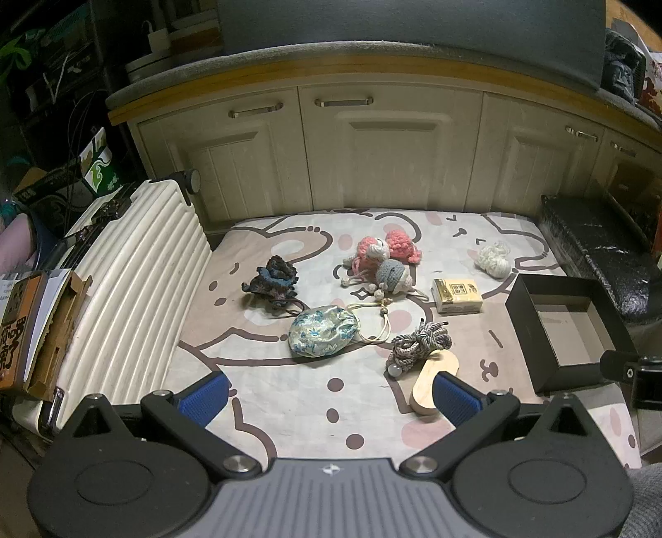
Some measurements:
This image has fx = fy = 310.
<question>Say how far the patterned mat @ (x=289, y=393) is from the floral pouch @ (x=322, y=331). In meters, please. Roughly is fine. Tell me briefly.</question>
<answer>Looks like 0.10 metres.</answer>
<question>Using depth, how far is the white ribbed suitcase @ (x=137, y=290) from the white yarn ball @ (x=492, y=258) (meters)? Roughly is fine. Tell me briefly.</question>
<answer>That's roughly 0.59 metres.</answer>
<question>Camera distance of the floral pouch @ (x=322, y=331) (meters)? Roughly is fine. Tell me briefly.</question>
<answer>About 0.42 metres from the camera.</answer>
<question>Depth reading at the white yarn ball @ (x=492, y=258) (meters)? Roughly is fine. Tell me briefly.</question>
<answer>The camera is 0.50 metres from the white yarn ball @ (x=492, y=258).</answer>
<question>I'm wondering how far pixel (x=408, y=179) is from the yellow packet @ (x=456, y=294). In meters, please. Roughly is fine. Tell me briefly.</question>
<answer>Straight line: 0.29 metres.</answer>
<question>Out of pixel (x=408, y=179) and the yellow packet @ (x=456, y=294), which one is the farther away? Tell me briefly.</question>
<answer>Pixel (x=408, y=179), by depth.</answer>
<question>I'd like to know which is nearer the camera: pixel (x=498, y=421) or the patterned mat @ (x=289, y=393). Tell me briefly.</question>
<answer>Pixel (x=498, y=421) is the nearer one.</answer>
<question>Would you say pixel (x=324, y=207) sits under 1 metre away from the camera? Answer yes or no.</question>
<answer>Yes.</answer>
